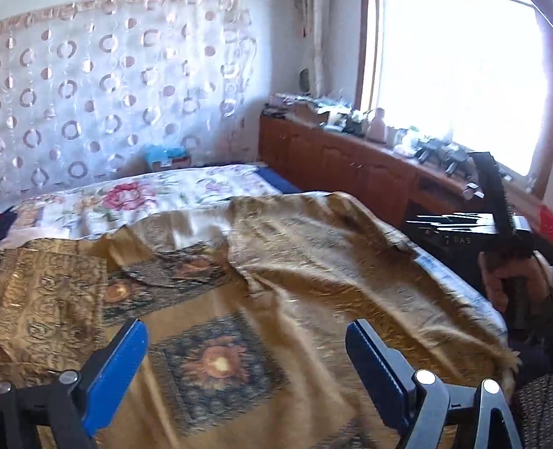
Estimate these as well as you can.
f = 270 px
Query: I want the one farther from the camera, the gold-brown patterned garment near (250,290) or pixel (386,187).
Result: pixel (386,187)
Query: Estimate depth: the wooden cabinet near (353,165).
Result: approx. 1.56 m
Query: how far away is pixel (167,52) from the camera in this shot
Result: approx. 1.54 m
Query: Depth reading at pixel (312,324)?
Result: approx. 0.26 m
